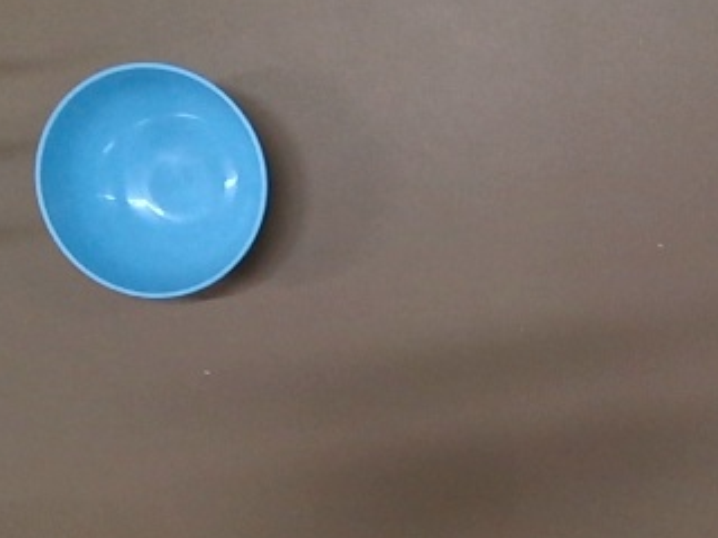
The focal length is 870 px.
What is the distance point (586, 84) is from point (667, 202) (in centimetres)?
8.9

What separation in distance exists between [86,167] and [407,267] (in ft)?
0.67

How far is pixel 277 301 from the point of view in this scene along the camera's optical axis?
56.8cm

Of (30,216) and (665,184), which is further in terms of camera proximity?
(30,216)

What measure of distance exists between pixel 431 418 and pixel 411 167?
6.38 inches

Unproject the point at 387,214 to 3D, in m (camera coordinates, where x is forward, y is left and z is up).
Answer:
(0.552, -0.019, 0.034)

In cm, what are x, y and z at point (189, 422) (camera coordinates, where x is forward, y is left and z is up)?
(58.6, 11.0, -10.1)

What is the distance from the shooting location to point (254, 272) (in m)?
0.57

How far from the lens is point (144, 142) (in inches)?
21.99

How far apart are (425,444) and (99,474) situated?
21.9 centimetres

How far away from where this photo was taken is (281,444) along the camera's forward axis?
579mm

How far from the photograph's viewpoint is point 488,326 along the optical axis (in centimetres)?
55.0

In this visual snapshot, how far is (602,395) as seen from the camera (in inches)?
21.40

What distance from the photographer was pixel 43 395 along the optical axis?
23.57 inches

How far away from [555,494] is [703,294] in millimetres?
161

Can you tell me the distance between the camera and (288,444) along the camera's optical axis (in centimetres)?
57.8

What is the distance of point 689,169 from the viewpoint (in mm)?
520

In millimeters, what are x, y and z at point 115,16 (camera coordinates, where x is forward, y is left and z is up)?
(564, 149, 156)

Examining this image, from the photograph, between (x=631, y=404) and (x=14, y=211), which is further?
(x=14, y=211)

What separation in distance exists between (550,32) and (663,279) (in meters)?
0.17
